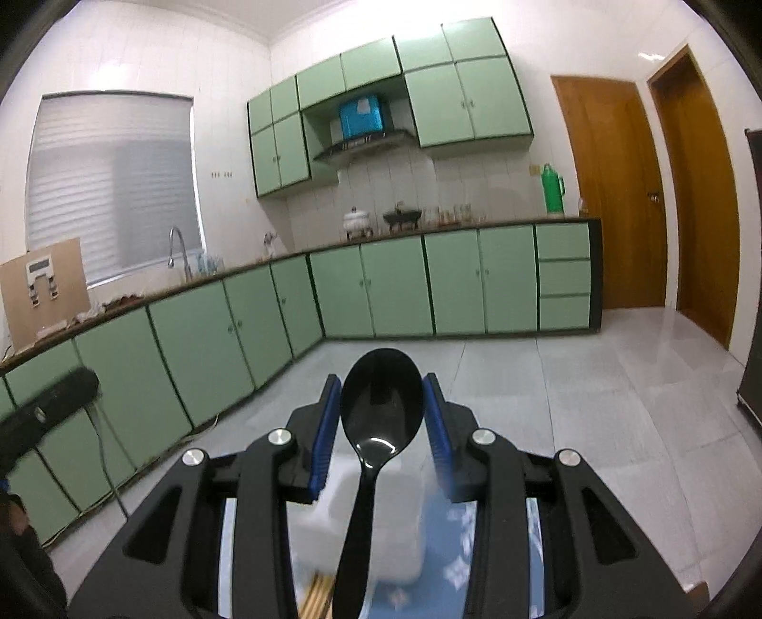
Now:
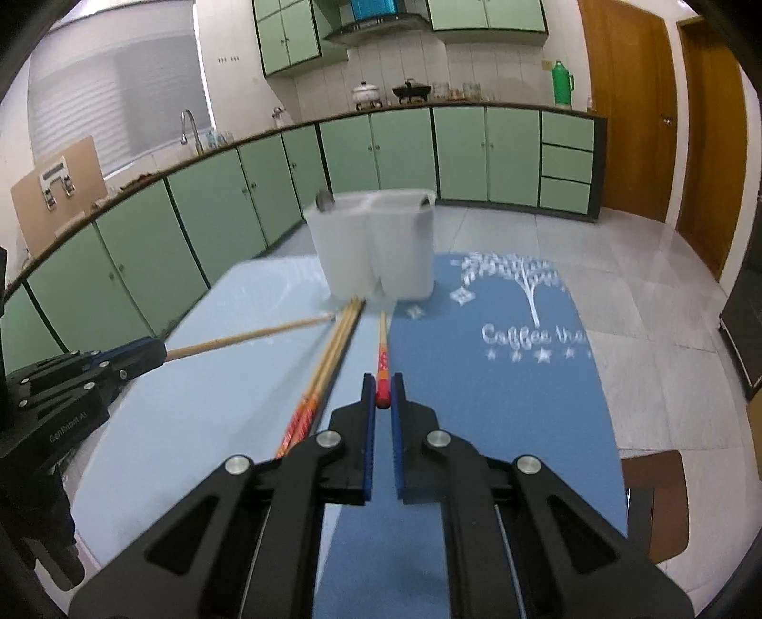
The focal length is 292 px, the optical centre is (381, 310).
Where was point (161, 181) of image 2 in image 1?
[143, 309]
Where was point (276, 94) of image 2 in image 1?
[268, 217]
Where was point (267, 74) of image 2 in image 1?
[259, 195]
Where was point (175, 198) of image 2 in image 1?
[158, 332]
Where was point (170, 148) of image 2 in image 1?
[158, 266]
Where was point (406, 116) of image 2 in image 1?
[397, 247]
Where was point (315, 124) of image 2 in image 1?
[306, 255]
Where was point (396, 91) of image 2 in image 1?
[386, 217]
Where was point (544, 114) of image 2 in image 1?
[538, 229]
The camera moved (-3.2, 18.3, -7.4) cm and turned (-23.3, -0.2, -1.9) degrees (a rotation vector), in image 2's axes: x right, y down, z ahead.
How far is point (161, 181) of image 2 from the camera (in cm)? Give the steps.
In image 1: (143, 309)
Lens distortion: too large to triangulate
Depth by eye: about 101.0 cm
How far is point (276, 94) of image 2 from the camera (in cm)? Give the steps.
In image 1: (268, 217)
Lens distortion: too large to triangulate
Depth by eye: about 205.2 cm
